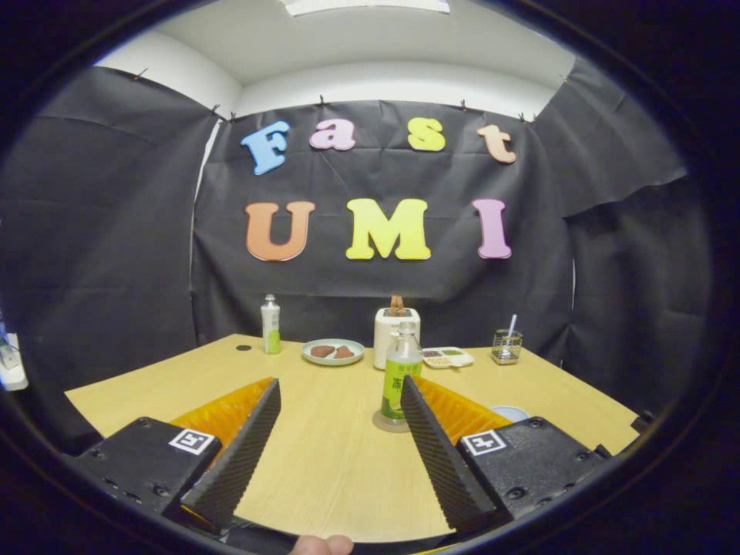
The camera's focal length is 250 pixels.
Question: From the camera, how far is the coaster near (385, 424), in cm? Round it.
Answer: 35 cm from the camera.

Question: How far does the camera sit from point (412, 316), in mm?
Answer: Its depth is about 699 mm.

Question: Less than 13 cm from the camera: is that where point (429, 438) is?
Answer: yes

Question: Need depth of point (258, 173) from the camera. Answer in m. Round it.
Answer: It's roughly 0.95 m from the lens.

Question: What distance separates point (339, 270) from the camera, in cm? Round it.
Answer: Point (339, 270) sits about 96 cm away.

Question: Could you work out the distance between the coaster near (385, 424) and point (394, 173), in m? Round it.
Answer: About 1.00 m apart.

